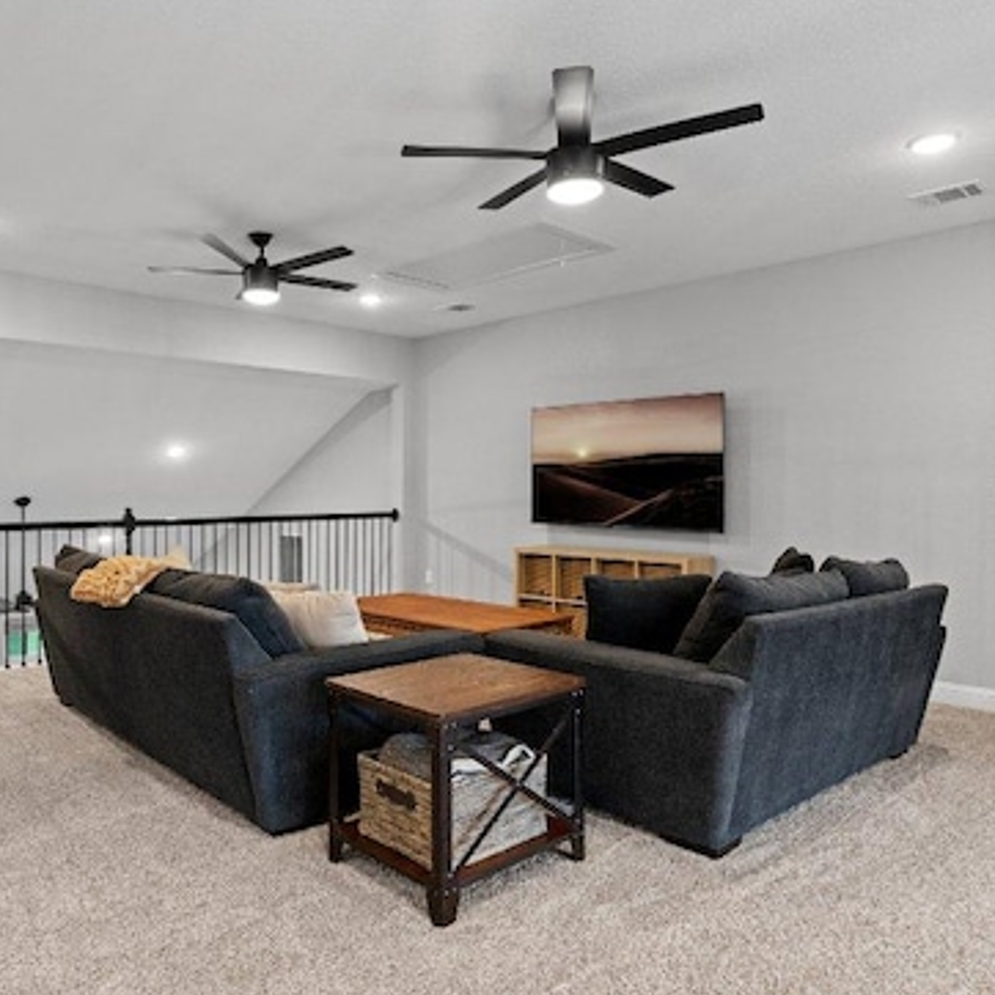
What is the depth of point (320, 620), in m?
3.188
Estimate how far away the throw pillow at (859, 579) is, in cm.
333.7
